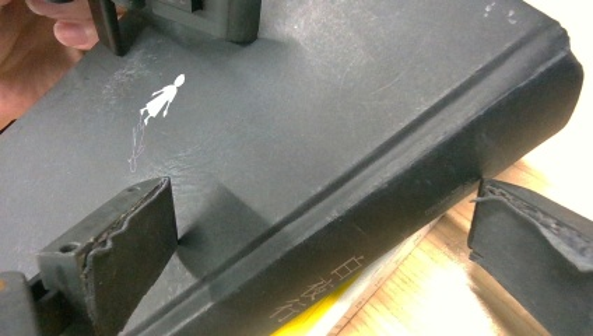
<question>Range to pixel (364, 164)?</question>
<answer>7.9 centimeters</answer>
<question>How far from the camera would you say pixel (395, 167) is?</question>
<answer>7.6 centimeters</answer>
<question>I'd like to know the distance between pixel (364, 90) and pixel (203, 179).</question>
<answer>5.4 centimeters</answer>
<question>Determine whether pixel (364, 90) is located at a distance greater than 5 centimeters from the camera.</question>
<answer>yes</answer>
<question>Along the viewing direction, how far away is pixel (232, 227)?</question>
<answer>8.6 centimeters</answer>
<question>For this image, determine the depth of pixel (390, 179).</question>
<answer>7.6 centimeters</answer>
